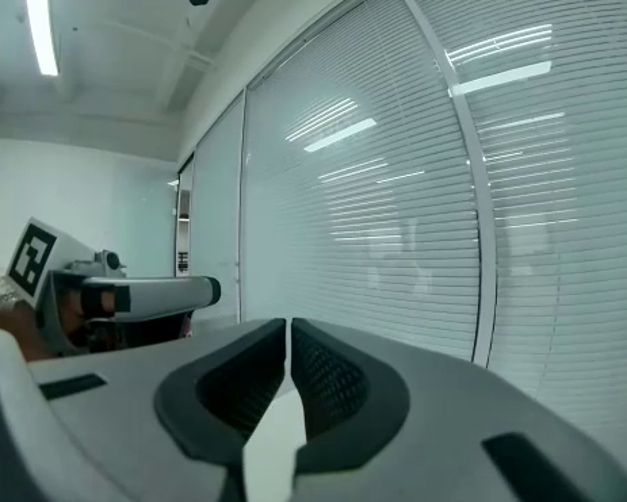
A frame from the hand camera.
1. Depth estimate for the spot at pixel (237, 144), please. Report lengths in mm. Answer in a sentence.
Relative to the camera, the spot at pixel (237, 144) sits at a depth of 1133mm.
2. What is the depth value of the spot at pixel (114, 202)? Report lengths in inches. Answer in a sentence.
Relative to the camera, the spot at pixel (114, 202) sits at a depth of 72.9in.
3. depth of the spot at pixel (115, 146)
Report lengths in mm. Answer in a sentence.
The distance between the lens and the spot at pixel (115, 146) is 1779mm.
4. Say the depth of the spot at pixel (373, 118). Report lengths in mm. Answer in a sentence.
In camera coordinates, the spot at pixel (373, 118) has a depth of 571mm.
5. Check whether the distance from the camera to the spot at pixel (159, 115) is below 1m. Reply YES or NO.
NO.
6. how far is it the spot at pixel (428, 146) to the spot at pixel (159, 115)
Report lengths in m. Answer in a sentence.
The distance from the spot at pixel (428, 146) to the spot at pixel (159, 115) is 3.483m.
